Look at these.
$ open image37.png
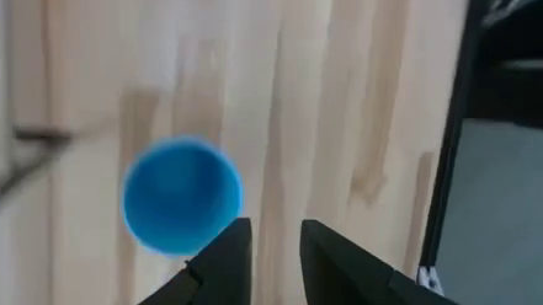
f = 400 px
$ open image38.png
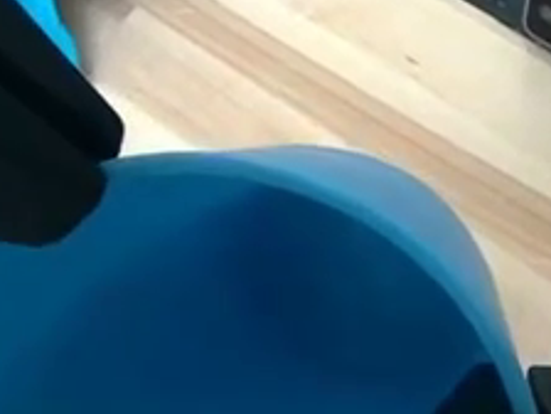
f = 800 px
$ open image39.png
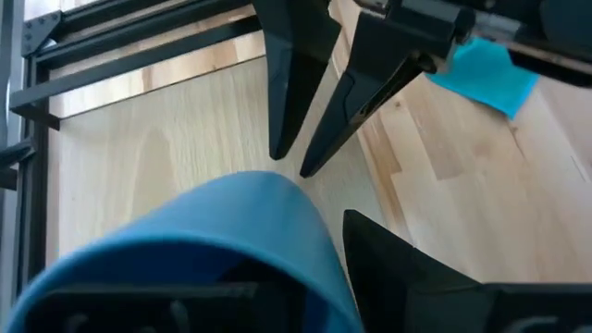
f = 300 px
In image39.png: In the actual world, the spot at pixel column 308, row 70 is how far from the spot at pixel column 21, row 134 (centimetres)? Estimated: 42.8 centimeters.
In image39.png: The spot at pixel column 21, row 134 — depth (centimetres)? I'd say 37.7 centimeters.
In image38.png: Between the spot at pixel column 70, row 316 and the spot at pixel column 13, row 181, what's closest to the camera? The spot at pixel column 13, row 181 sits closer.
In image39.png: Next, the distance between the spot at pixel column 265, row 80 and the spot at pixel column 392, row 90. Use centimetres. Best guess: 9.5 centimeters.
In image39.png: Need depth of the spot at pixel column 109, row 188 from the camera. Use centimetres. The camera is 19.1 centimeters from the spot at pixel column 109, row 188.
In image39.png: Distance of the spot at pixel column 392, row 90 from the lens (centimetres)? 13.1 centimeters from the camera.
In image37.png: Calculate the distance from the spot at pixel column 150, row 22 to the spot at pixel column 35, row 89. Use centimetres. Best guess: 10.6 centimeters.
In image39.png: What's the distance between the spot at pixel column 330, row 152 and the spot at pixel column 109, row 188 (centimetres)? 14.9 centimeters or so.
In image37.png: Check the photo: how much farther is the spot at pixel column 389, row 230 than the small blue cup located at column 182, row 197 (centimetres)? 11.6 centimeters behind.
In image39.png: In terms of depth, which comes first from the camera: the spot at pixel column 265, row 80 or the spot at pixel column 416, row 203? the spot at pixel column 265, row 80
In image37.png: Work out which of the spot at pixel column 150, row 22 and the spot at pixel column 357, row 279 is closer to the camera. It looks like the spot at pixel column 357, row 279 is nearer.
